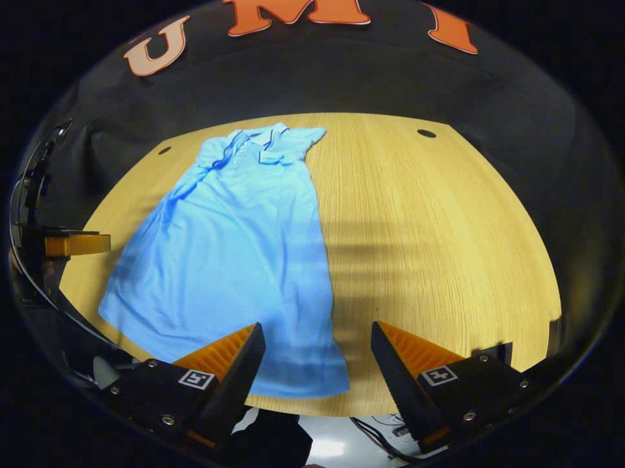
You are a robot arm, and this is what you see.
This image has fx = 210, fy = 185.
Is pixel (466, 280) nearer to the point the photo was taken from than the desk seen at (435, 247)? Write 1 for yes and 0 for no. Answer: 1
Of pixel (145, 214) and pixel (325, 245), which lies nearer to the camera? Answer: pixel (325, 245)
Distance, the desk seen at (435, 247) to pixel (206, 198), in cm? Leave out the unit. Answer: 33.5
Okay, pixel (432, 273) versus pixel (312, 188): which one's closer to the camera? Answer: pixel (432, 273)
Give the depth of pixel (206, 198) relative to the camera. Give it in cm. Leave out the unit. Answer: 29.9
